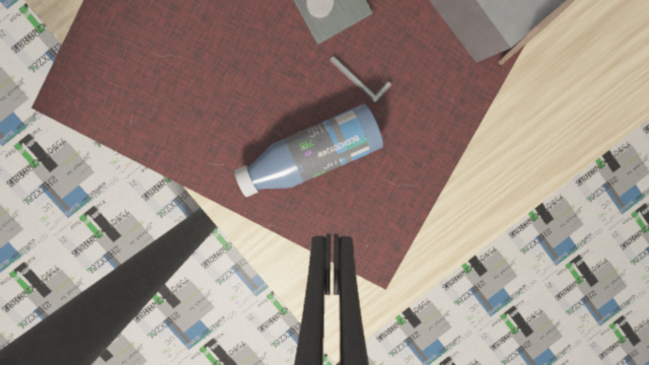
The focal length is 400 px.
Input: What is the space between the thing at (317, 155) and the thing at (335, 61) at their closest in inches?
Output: 0.6 inches
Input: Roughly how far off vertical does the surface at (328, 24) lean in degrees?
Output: 90°
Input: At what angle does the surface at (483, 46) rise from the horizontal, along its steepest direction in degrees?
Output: 90°
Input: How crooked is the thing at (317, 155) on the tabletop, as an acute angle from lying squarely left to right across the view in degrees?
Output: 23°
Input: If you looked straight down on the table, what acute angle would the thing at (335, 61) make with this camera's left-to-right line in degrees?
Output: 42°
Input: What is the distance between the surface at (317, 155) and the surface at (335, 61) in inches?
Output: 4.3 inches
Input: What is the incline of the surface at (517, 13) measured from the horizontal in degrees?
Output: 0°
